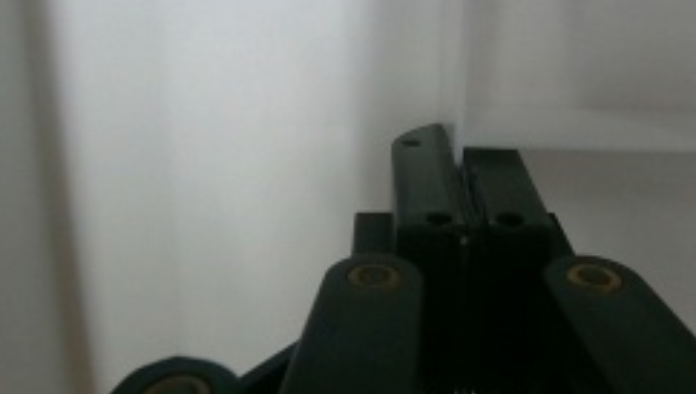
The surface at <628, 306> lies at roughly 6.8 centimetres from the camera.
The surface at <680, 12> appears at a camera distance of 16.2 centimetres.
Depth-wise, of the surface at <168, 199> and the surface at <642, 30>, the nearer is the surface at <642, 30>.
The scene depth at the surface at <470, 343> is 8.5 centimetres.
Measured point to point, the surface at <337, 352> and the surface at <470, 343> are 2.8 centimetres apart.
